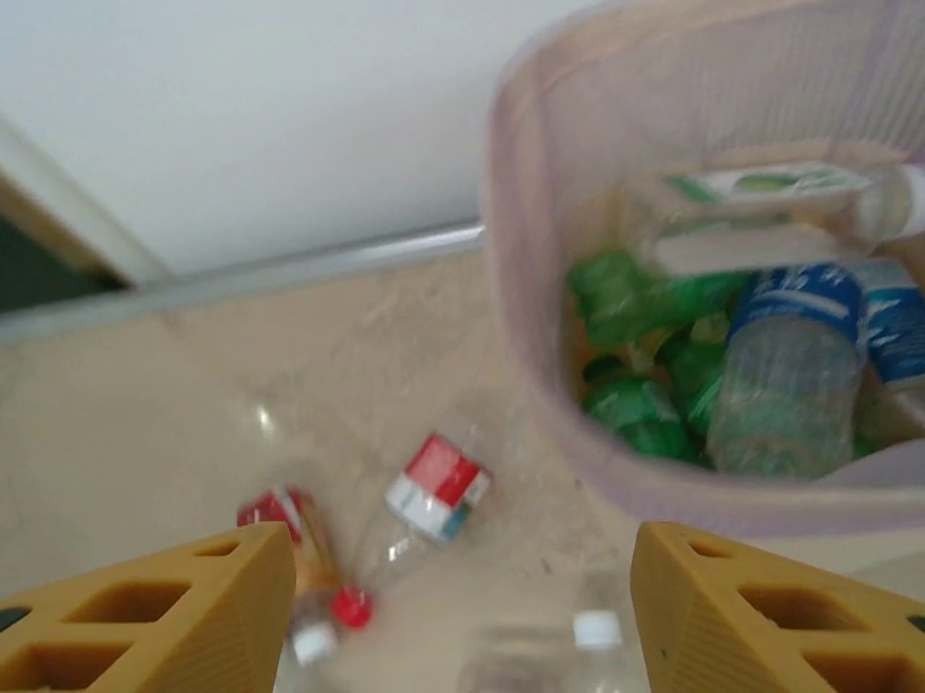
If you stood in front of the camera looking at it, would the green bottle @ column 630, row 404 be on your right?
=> no
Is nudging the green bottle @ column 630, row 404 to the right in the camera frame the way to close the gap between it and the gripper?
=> no
